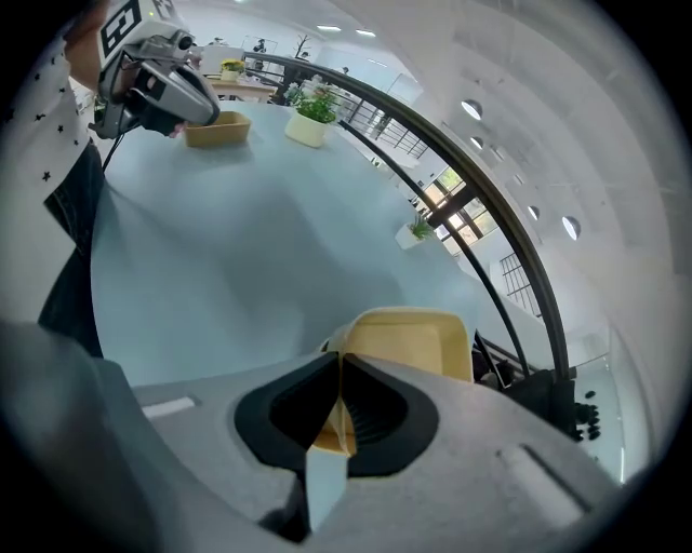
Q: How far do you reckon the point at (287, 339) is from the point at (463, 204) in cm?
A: 72.4 cm
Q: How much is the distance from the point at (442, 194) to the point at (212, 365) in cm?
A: 656.1 cm
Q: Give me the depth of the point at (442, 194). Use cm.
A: 489.9 cm
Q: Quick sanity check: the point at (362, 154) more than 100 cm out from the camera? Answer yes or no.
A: No
